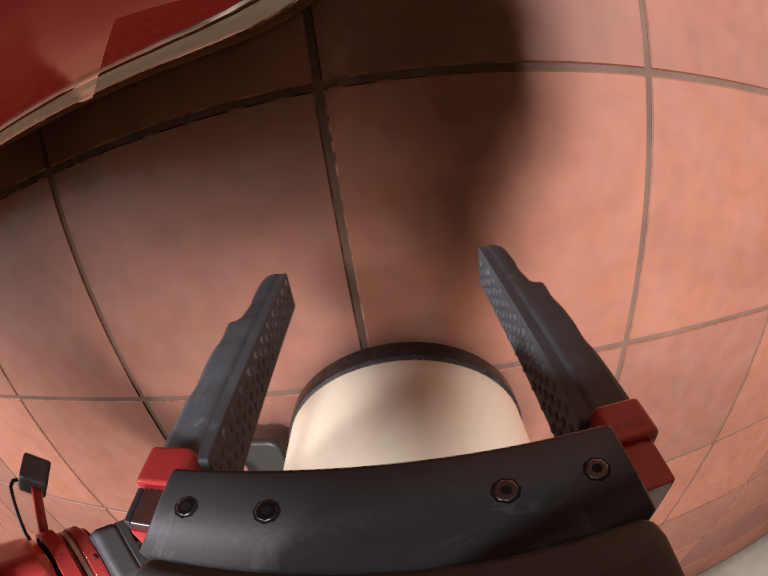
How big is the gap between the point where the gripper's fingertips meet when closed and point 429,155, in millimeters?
156

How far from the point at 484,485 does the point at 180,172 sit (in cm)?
31.9

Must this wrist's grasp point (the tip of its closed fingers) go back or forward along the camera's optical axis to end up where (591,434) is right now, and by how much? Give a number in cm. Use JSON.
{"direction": "back", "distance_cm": 11.0}

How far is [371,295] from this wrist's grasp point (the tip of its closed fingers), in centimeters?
17.2

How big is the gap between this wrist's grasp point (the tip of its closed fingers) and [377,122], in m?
0.159

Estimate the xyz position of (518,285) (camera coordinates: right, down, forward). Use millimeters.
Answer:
(45, -1, 127)

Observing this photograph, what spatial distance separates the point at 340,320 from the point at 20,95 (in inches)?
11.82

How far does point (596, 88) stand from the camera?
260mm

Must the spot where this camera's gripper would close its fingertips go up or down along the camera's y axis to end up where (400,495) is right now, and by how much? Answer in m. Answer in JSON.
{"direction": "down", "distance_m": 0.036}

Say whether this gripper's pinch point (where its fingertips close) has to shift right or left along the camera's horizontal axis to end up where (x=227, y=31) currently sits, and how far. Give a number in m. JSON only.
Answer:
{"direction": "left", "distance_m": 0.093}

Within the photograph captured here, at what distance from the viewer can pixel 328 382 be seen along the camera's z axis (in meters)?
0.349

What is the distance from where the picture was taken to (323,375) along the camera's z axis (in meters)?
0.360

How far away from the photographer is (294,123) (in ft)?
0.898

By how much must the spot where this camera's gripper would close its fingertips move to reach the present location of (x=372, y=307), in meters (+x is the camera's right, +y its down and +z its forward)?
(-0.010, 0.021, 0.177)

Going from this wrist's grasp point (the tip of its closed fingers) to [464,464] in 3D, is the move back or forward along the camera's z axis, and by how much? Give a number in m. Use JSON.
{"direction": "back", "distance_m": 0.110}

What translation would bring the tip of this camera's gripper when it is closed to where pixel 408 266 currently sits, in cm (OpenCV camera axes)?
(2.0, -1.3, 16.0)

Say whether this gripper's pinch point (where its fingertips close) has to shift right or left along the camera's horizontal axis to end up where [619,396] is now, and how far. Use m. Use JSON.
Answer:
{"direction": "right", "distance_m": 0.052}

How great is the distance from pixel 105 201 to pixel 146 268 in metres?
0.074

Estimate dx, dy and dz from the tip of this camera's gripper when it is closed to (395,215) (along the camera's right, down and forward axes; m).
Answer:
(0.009, -0.052, 0.140)

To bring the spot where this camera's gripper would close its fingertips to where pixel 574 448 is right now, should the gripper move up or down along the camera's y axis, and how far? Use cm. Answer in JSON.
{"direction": "down", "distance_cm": 3.1}
